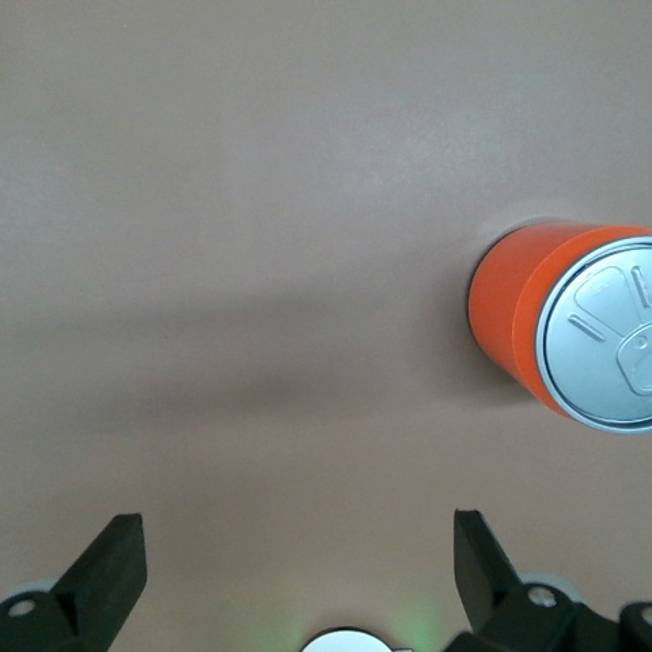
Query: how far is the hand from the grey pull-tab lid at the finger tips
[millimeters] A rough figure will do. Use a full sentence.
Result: The distance separating the grey pull-tab lid from the fingertips is 370 millimeters.
